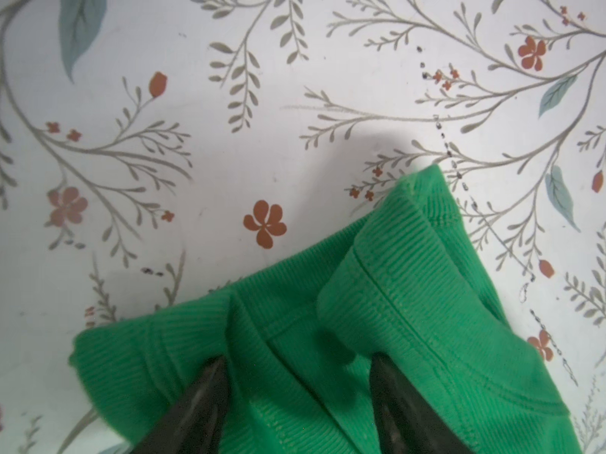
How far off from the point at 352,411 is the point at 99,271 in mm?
104

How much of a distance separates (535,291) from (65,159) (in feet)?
0.657

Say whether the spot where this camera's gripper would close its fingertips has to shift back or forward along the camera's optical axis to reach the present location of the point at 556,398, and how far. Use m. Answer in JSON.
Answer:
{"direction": "forward", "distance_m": 0.023}

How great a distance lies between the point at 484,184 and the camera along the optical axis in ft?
0.375

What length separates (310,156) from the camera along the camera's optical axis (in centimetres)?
10.1

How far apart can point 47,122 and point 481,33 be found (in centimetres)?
17.5

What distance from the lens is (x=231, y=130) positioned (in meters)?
0.096

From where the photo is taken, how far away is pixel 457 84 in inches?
4.37

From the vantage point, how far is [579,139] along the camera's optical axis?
0.401 ft

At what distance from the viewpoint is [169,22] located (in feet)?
0.299

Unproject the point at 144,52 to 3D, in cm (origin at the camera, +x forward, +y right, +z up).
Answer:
(9.0, -5.6, 5.8)

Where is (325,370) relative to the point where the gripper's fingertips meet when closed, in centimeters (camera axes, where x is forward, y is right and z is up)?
(0.2, 0.9, 0.0)

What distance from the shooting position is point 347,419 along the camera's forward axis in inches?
3.78

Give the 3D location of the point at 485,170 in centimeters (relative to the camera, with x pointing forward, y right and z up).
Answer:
(11.4, 8.2, 2.4)

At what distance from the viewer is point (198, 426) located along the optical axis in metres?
0.070

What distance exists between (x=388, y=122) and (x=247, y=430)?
12.3 cm

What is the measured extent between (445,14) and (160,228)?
5.65 inches

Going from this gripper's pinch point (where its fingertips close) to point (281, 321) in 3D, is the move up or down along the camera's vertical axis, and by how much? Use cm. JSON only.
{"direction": "up", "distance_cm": 1.7}

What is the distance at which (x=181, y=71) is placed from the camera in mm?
92

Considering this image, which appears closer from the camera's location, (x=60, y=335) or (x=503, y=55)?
(x=60, y=335)

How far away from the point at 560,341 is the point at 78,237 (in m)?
0.210

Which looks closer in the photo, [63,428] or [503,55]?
[63,428]

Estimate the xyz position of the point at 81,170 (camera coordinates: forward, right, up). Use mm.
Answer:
(88, -76, 19)

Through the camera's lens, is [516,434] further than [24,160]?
Yes

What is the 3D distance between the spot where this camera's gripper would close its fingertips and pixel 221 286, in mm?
42
